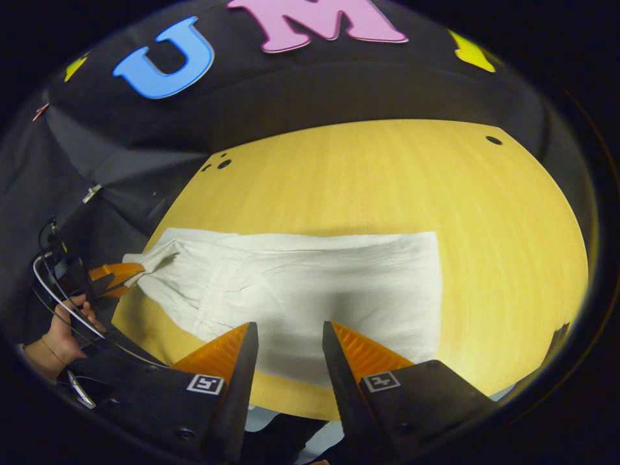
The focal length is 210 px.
Q: which of the wooden table at x=389, y=181 and point x=230, y=186 does the camera see from farther away
A: Point x=230, y=186.
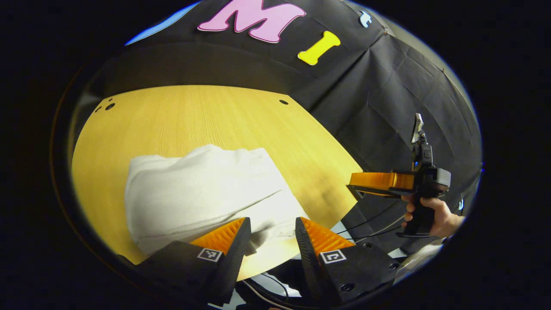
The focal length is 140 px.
Q: which of point x=327, y=172 and the wooden table at x=193, y=116 does the camera see from farther away
A: Point x=327, y=172.
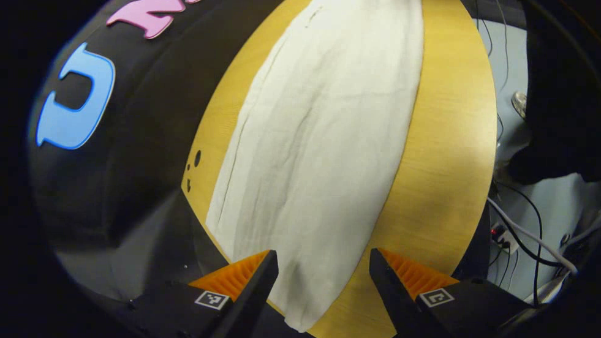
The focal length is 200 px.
Q: which of point x=200, y=35 and point x=271, y=97 does the camera see from farther away
A: Point x=200, y=35.
